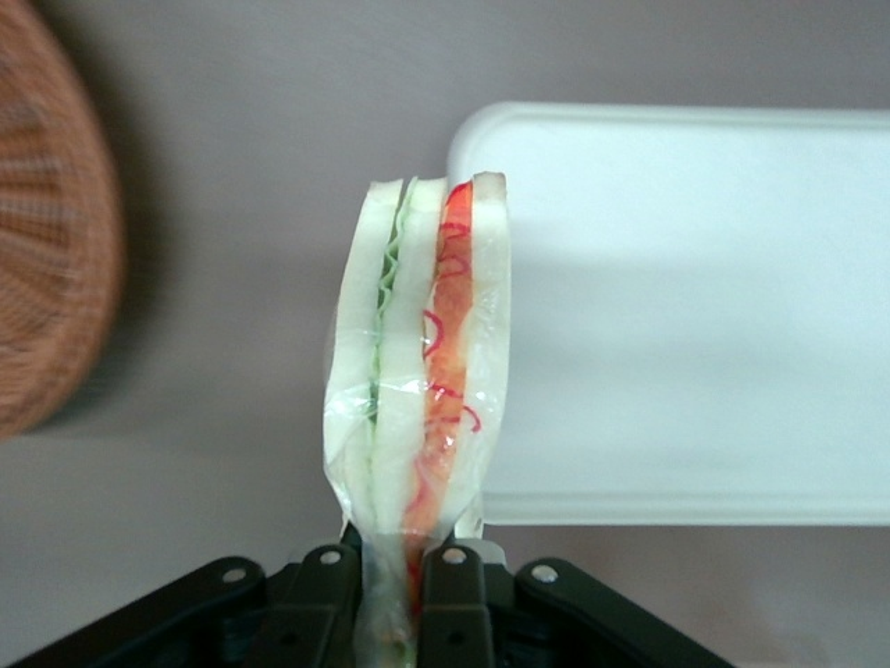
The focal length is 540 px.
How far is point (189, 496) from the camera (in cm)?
37.2
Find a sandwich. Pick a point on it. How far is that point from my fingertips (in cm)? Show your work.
Where the fingertips would meet: at (408, 514), depth: about 16.3 cm
Sandwich: at (419, 362), depth: about 13.6 cm
Forward = object depth - fingertip depth = 13.6 - 16.3 = -2.7 cm
Right of the fingertips: about 0.5 cm
Down from the fingertips: about -4.7 cm
Total distance = sqrt(forward^2 + right^2 + down^2) = sqrt((-2.7)^2 + 0.5^2 + (-4.7)^2) = 5.4 cm
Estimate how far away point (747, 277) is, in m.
0.328
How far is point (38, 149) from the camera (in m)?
0.285
